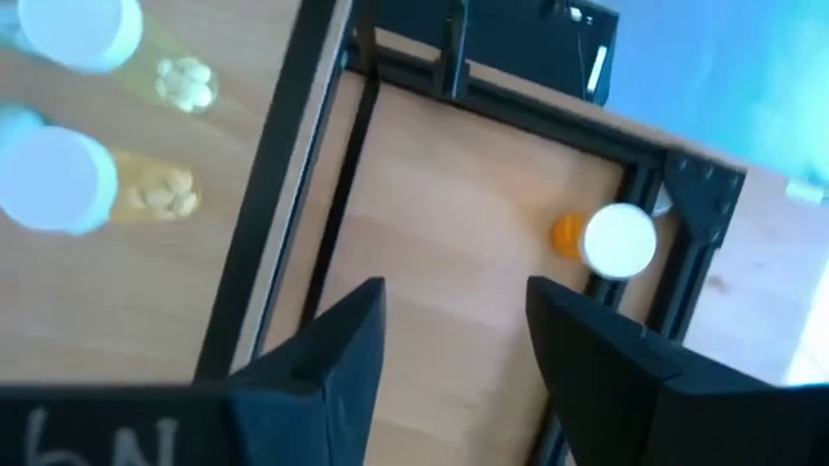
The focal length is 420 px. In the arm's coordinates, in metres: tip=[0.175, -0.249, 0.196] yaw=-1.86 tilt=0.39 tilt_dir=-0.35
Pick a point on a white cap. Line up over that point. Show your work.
White cap: at (84, 33)
Going straight down, the gripper lands at: (418, 263)
Gap right in the image ≈ -0.124 m
Gap up in the image ≈ 0.088 m
Image right, in the arm's axes = (cos(yaw), sin(yaw)) = (cos(-1.86), sin(-1.86)) = (-0.285, -0.958)
Image up, in the arm's axes = (-sin(yaw), cos(yaw)) = (0.958, -0.285)
Move = gap right × image right + gap up × image up = -0.124 × (-0.285, -0.958) + 0.088 × (0.958, -0.285) = (0.120, 0.094) m
Target = tip + move = (0.175, -0.249) + (0.120, 0.094) = (0.295, -0.155) m
Length of the move = √(0.120² + 0.094²) = 0.152 m
Already lined up (within 0.02 m)? 0.152 ≥ 0.02, so no
